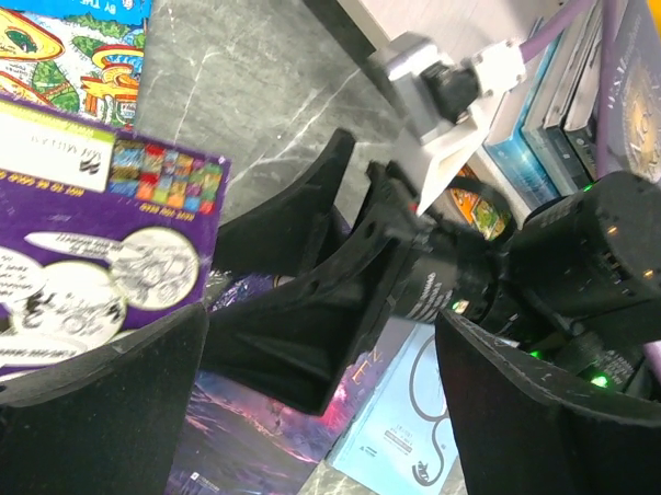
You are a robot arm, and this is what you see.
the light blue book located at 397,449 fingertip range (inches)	12
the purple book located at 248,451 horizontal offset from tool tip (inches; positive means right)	-2
